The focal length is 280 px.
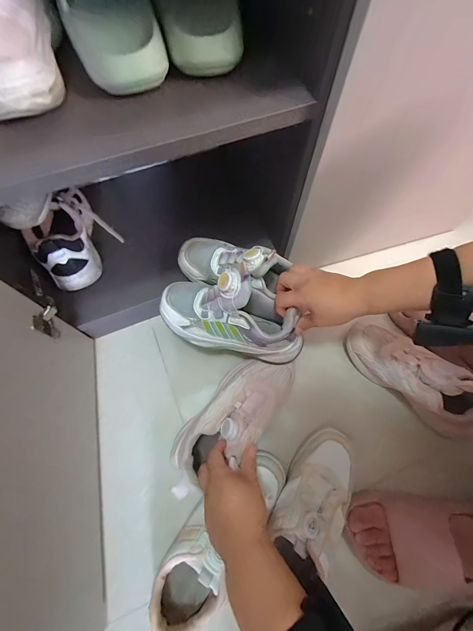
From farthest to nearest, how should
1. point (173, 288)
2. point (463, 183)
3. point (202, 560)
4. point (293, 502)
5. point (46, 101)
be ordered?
point (463, 183), point (173, 288), point (293, 502), point (202, 560), point (46, 101)

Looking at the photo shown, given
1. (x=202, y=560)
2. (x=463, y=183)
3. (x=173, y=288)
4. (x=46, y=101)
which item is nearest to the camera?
(x=46, y=101)

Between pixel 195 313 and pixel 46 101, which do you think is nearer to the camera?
pixel 46 101

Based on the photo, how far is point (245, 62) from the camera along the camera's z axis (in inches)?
12.27

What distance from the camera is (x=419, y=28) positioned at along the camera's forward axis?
0.403 m

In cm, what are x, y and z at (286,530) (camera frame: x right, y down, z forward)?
(6.4, 27.7, 35.9)

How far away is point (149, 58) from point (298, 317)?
1.111 feet

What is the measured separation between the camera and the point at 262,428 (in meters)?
0.414

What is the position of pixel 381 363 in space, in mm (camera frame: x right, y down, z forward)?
(244, 81, 471)

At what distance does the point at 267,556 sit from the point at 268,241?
500 millimetres

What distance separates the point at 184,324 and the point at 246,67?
0.334 metres

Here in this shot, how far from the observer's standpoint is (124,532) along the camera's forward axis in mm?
425

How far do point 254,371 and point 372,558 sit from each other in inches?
12.05

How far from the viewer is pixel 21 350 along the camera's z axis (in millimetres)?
667

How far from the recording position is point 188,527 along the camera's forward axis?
38.2 centimetres

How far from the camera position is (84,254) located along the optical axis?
0.474 meters

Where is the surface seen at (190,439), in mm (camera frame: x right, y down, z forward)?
(-66, 178, 400)

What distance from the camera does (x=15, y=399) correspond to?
56.5 cm

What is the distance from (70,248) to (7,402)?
35.6 centimetres

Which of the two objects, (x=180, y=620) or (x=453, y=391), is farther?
(x=453, y=391)

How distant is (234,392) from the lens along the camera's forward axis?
0.449 m

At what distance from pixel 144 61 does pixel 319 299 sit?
0.313m

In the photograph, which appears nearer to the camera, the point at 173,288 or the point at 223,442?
the point at 223,442
